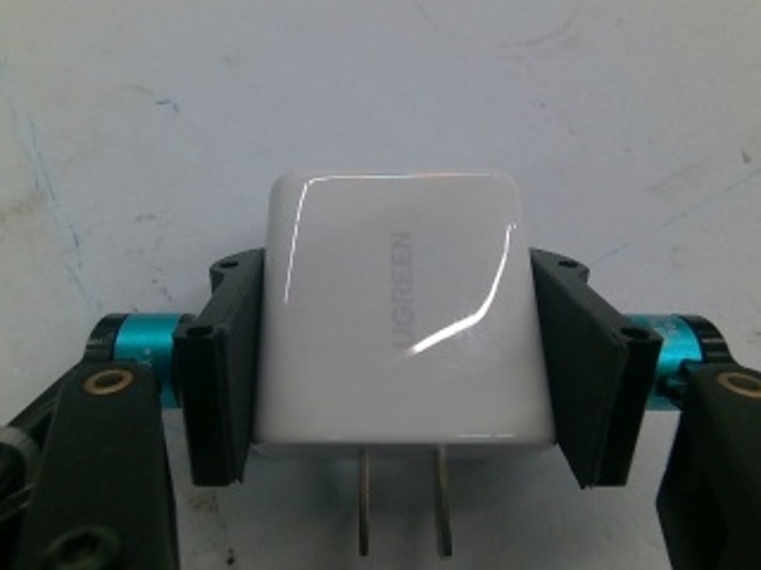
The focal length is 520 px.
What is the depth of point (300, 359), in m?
0.074
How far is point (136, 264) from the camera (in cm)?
11.9
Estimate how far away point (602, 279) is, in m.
0.115
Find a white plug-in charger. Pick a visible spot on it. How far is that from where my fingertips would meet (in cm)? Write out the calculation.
Where the fingertips would meet: pixel (391, 319), depth ~ 11.4 cm
White plug-in charger: pixel (400, 350), depth ~ 7.4 cm
Forward = object depth - fingertip depth = 7.4 - 11.4 = -4.0 cm
Right of the fingertips ~ -0.2 cm
Down from the fingertips ~ 0.2 cm
Distance = sqrt(forward**2 + right**2 + down**2) = sqrt((-4.0)**2 + (-0.2)**2 + 0.2**2) = 4.0 cm
